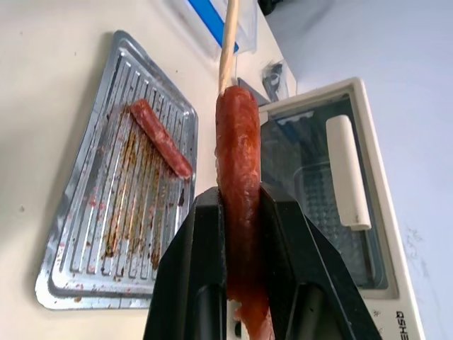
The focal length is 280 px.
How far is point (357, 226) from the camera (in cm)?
27.2
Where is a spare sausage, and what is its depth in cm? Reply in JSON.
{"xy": [161, 139], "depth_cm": 25.8}
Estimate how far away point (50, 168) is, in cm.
19.1
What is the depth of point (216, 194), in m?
0.088
